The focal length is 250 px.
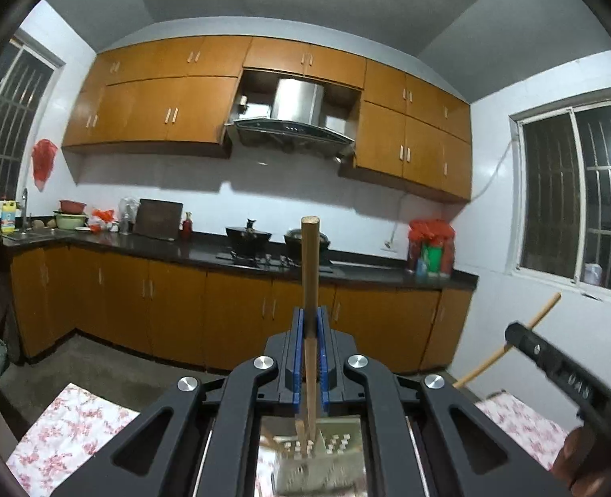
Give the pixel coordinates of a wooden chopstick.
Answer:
[310,263]

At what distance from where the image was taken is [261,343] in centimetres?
141.7

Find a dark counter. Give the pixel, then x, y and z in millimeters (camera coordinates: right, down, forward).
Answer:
[211, 259], at (-551, 64, 1370)

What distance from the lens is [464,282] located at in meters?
1.701

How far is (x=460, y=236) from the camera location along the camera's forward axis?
1895 millimetres

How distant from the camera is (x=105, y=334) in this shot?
1243mm

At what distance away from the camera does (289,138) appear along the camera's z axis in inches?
61.63

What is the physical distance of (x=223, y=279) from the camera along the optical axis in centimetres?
134.1

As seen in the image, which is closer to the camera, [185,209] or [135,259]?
[135,259]

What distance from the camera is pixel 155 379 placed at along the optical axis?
1.161 m

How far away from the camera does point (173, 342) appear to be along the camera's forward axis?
133.0cm

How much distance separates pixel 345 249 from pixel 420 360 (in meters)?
1.093

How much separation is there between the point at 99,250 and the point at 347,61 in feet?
7.286

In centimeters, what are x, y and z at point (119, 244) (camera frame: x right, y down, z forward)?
(-120.4, -2.7, 127.1)

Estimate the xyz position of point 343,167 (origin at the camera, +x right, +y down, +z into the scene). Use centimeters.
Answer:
(29.7, -63.6, 185.8)

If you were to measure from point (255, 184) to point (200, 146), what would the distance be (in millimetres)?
531

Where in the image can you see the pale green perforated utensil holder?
(323, 468)

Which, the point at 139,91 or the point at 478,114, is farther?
the point at 478,114

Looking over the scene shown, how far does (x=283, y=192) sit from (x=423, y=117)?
1.316 metres

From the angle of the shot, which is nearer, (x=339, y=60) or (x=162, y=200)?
(x=339, y=60)
